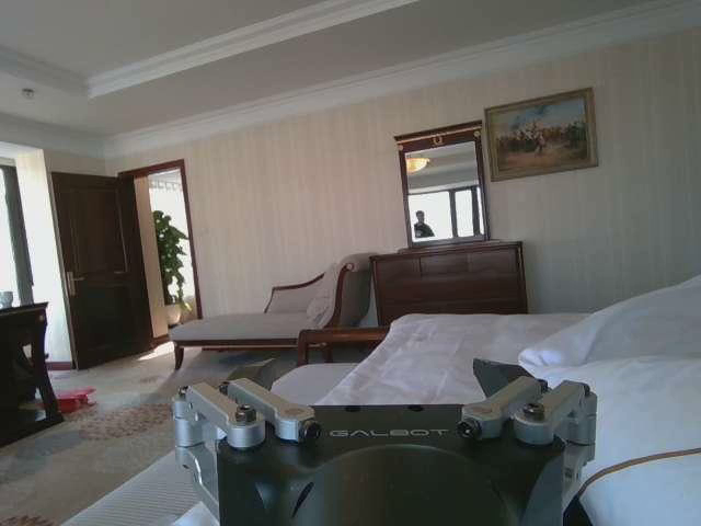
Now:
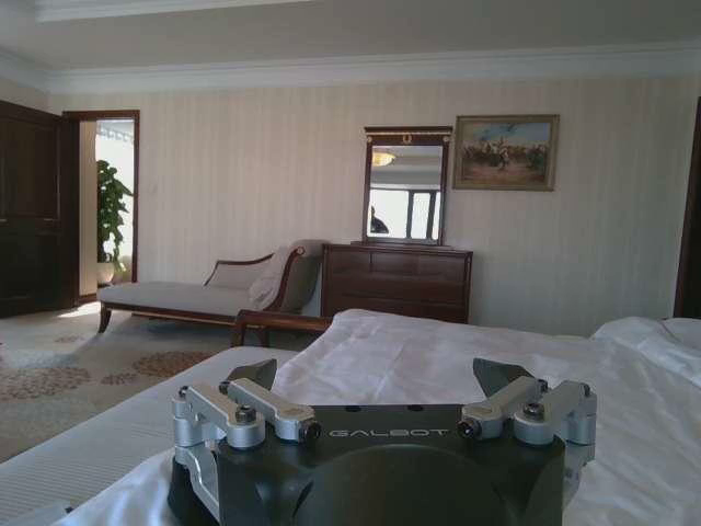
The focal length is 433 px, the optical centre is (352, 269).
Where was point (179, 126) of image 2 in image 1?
[220, 167]
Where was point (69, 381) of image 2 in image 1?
[156, 417]
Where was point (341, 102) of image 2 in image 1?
[368, 117]
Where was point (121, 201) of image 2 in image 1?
[178, 245]
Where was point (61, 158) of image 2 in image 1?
[122, 214]
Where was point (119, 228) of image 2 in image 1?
[180, 270]
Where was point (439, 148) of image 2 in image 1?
[472, 143]
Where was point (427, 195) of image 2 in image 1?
[468, 192]
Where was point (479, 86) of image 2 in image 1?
[502, 75]
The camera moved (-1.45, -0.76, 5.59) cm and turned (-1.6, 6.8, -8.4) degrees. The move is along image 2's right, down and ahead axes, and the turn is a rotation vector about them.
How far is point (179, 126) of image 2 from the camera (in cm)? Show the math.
In image 1: (220, 167)
Lens distortion: small
Without the rotation = (220, 167) rotated by (1.6, -6.8, 8.4) degrees = (179, 126)
Parallax in x = 179 - 179 = 0 px, too small to triangulate
Depth by eye: about 414.7 cm
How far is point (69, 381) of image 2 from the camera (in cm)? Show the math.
In image 1: (156, 417)
Lens distortion: small
Without the rotation = (156, 417) rotated by (1.6, -6.8, 8.4) degrees = (72, 377)
Parallax in y = 377 - 381 = -4 px, too small to triangulate
Depth by eye: about 254.6 cm
